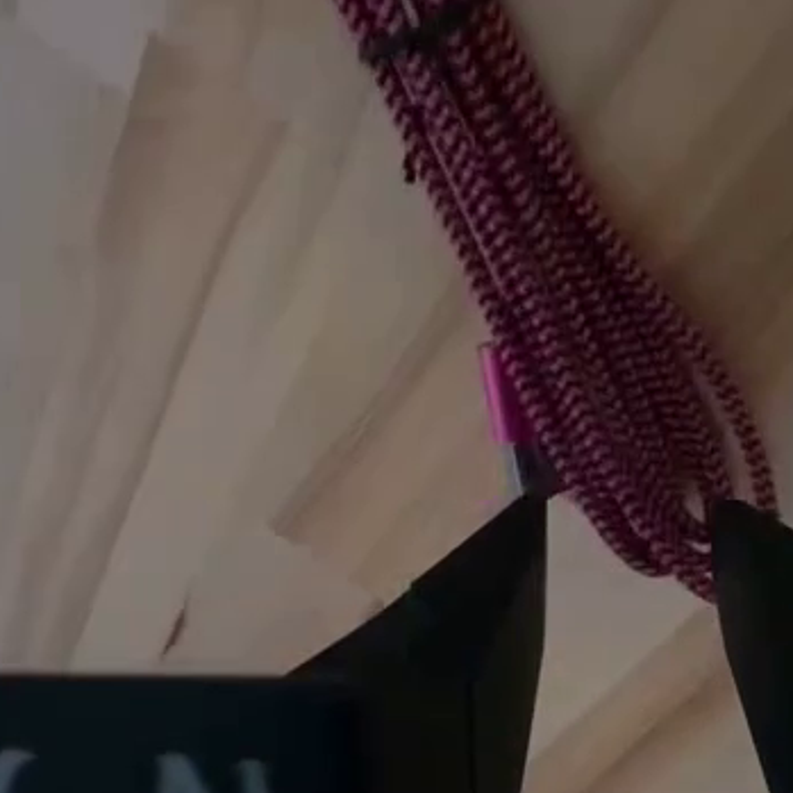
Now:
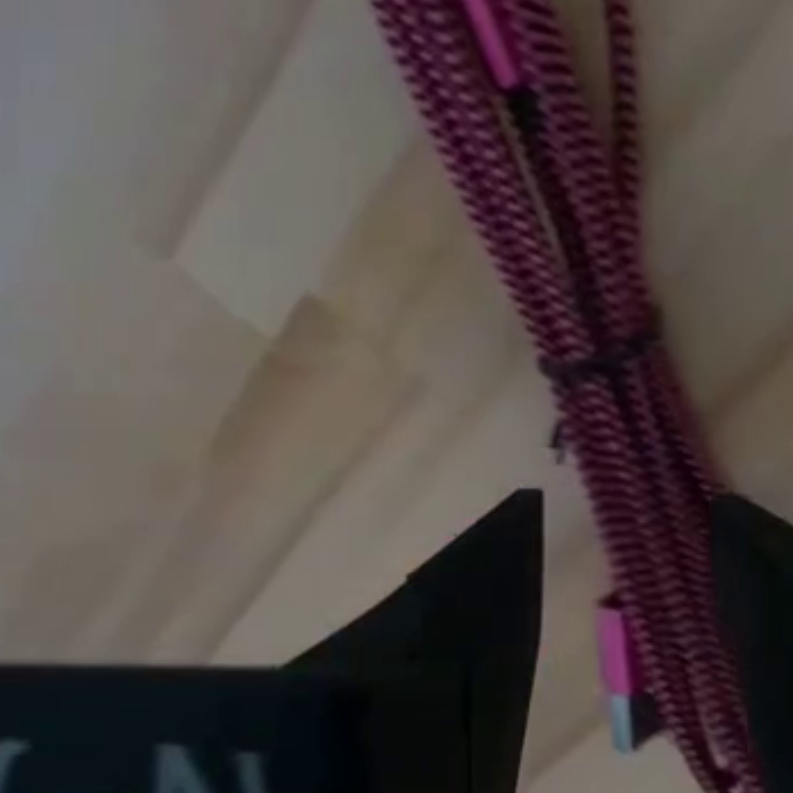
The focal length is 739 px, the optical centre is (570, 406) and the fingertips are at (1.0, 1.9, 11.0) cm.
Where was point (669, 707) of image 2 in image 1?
[570, 476]
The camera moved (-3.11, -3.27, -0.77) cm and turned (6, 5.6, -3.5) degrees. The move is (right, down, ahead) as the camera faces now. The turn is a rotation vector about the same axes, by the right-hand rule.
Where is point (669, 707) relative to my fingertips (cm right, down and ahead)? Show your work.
Match in image 1: (570, 476)
Lens distortion: small
Corrected for the turn = (570, 476) rotated by (-6, -5.6, 3.5) degrees = (490, 553)
Parallax in x = 490 − 669 = -179 px
Pixels from centre = 490 − 570 = -80 px
Depth = (focal length × move right − pixels from centre × move ahead) / parallax = (739 × (-3.11) − (-80) × (-0.77)) / (-179) = (-2298.29 − 61.6) / (-179) = -2359.89 / (-179) = 13.2 cm
Right of the camera = (x − centre x) × depth / focal length = (669 − 570) × 13.2 / 739 = 1.8 cm
Down from the camera = (y − centre y) × depth / focal length = (707 − 406) × 13.2 / 739 = 5.4 cm
Offset = (right, down, depth) − fingertips = (1.8, 5.4, 13.2) − (1.0, 1.9, 11.0) = (0.8, 3.5, 2.2) cm
Between the fingers? no
